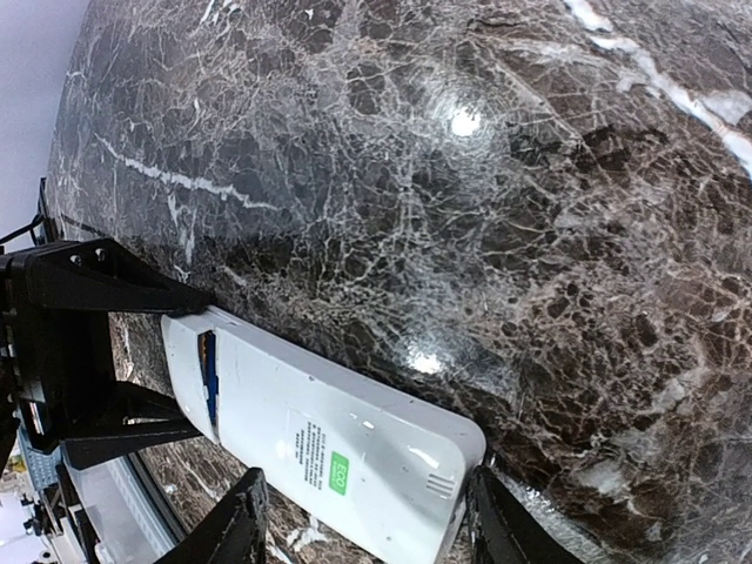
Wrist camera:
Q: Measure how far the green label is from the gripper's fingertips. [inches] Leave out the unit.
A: 0.8
